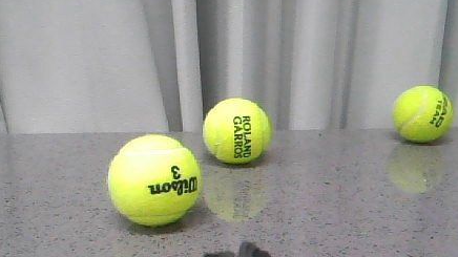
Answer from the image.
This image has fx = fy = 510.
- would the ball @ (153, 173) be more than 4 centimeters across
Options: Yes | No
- Yes
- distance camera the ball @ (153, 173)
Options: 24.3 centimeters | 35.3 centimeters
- 35.3 centimeters
